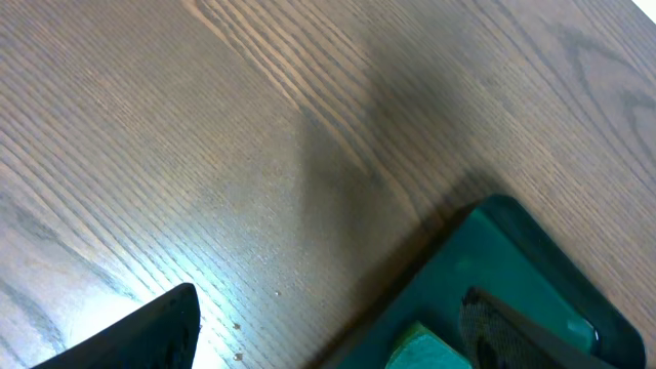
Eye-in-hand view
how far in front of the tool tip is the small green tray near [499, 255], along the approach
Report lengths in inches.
roughly 6 inches
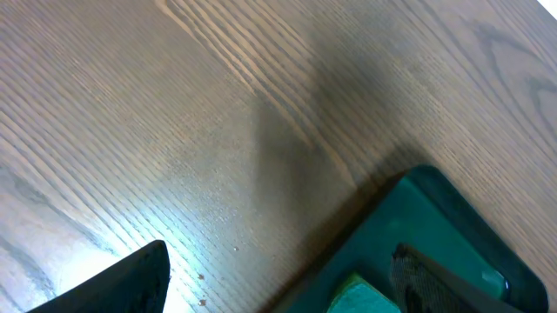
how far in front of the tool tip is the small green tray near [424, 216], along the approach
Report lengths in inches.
roughly 6 inches
